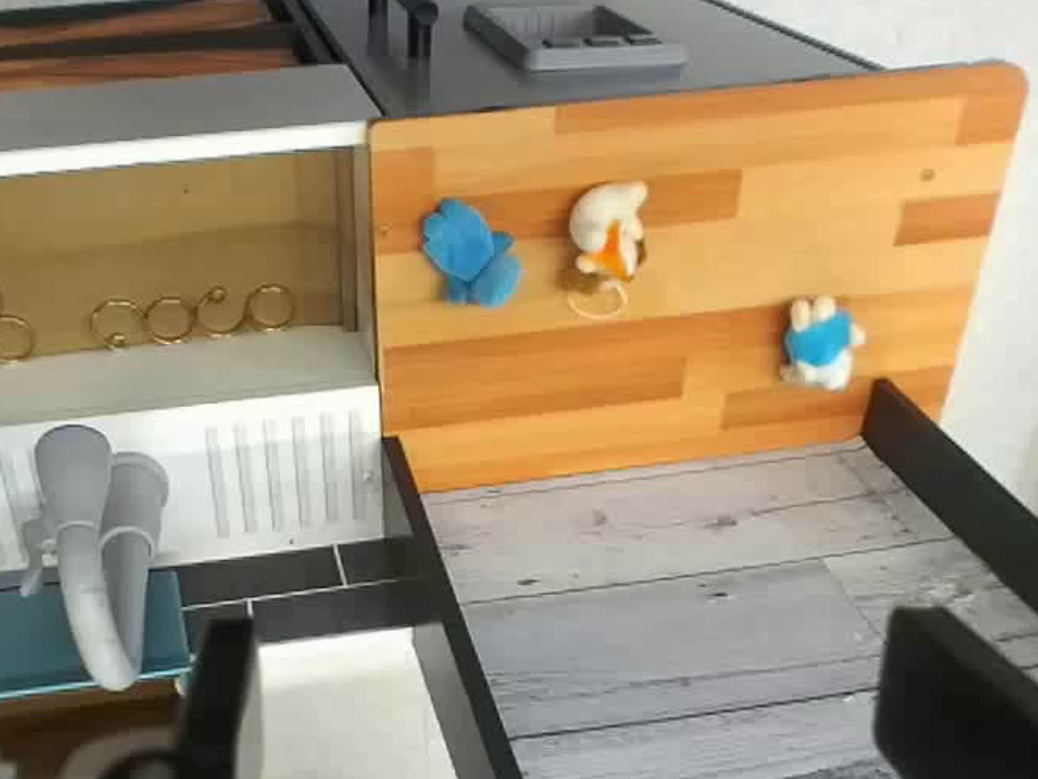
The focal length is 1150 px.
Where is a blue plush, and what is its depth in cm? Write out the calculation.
Position in the image: (466, 247)
Edge pixels: (445, 199), (498, 305)
Apparent size = sqrt((498 - 445)^2 + (305 - 199)^2) = 119 px
Real size ≈ 6.8 cm
Depth = focal length * real size / apparent size = 1150 * 6.8 / 119 = 65.7 cm
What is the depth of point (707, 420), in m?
0.793
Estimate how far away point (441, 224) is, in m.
0.667
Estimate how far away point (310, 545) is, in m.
0.789
